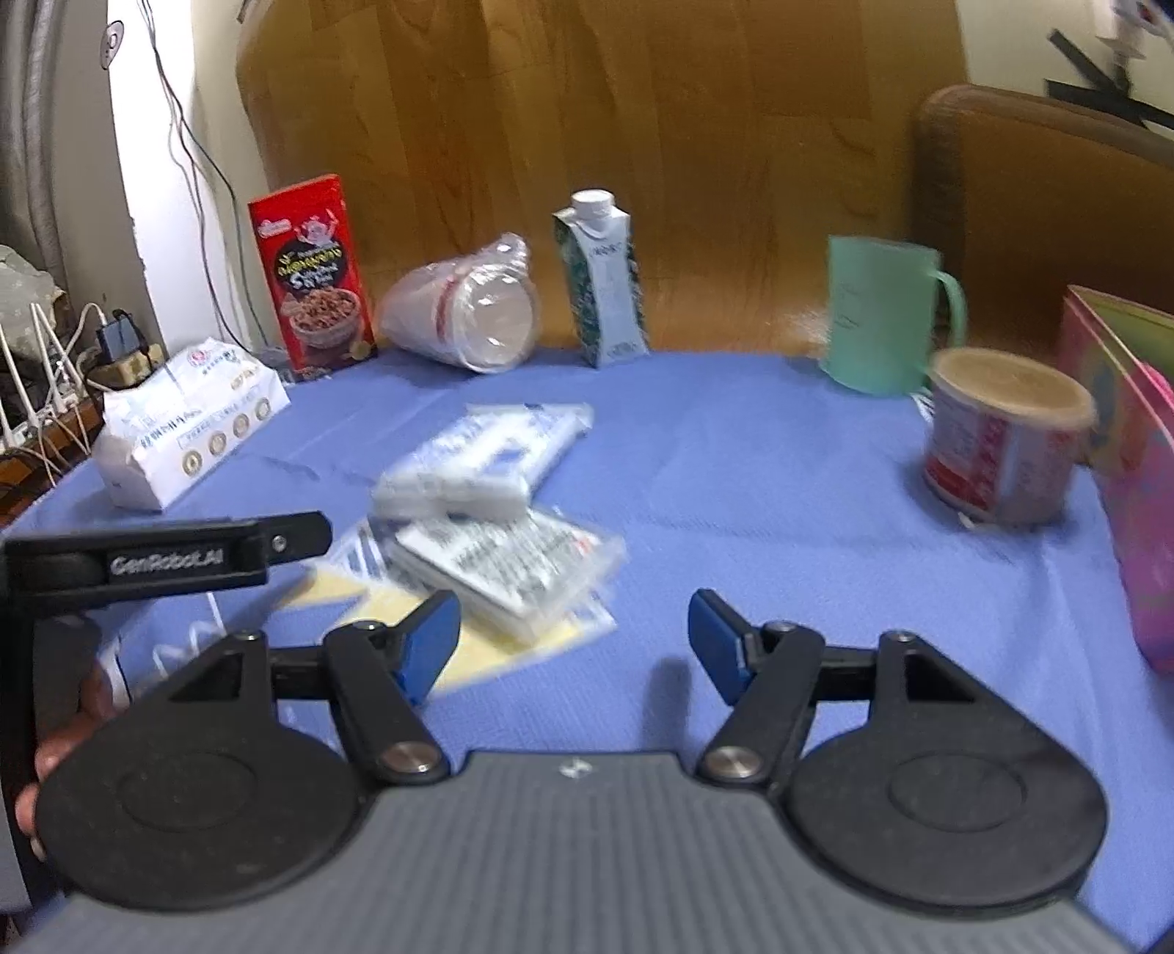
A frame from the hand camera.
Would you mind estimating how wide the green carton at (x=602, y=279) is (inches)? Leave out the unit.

2.1

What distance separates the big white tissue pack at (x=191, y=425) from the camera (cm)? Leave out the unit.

30.4

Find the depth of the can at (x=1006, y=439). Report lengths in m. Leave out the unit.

0.162

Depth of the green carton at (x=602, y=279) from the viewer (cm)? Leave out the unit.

36.8

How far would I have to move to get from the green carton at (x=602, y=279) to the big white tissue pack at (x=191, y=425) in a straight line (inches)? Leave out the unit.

11.9

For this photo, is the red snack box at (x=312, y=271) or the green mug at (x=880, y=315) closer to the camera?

green mug

